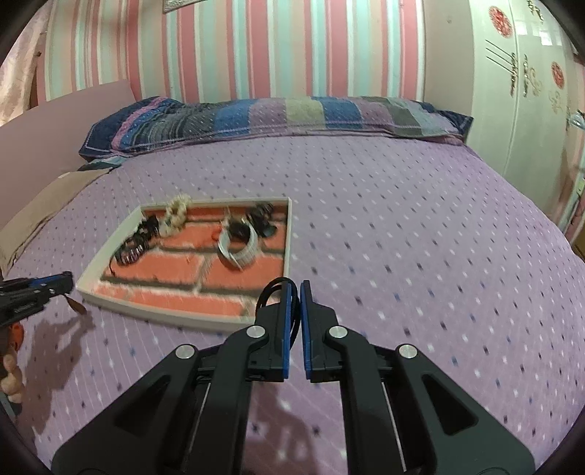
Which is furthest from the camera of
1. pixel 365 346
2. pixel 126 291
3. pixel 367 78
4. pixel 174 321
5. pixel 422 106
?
pixel 367 78

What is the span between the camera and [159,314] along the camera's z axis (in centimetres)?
21.5

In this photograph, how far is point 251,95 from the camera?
4.472 ft

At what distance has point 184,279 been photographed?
11.49 inches

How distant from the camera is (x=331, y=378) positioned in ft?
0.199

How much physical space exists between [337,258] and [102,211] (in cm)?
63.7

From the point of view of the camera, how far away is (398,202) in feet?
1.448

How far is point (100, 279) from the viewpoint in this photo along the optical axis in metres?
0.282

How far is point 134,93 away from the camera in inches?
49.78

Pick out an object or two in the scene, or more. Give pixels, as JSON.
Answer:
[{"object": "white wardrobe", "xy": [527, 95]}]

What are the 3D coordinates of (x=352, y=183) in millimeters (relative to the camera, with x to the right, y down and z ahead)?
(141, -117, 511)

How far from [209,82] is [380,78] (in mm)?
1220

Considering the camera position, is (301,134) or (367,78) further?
(367,78)

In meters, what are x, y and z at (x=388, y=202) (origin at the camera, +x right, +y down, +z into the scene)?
(0.201, -0.064, 0.442)

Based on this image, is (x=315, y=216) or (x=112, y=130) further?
(x=112, y=130)

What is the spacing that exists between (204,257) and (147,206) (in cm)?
21.4

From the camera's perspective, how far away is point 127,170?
2.322 ft

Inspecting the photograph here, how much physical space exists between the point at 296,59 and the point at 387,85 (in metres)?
0.658
